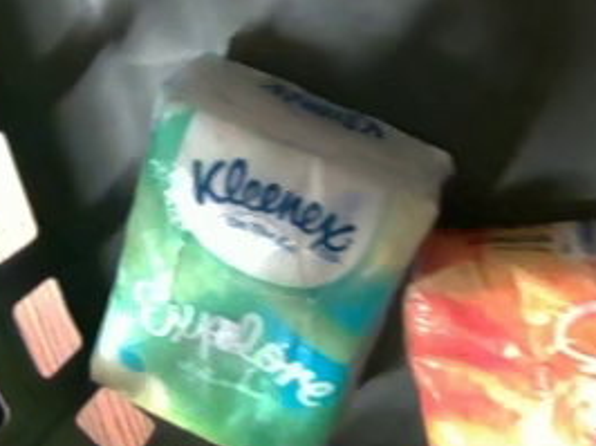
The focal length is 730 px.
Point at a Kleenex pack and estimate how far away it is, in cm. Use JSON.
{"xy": [287, 189], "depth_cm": 12.6}
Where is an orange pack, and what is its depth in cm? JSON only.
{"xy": [572, 317], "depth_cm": 12.2}
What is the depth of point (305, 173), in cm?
12.5
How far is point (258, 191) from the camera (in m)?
0.13
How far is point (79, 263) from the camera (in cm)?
16.9
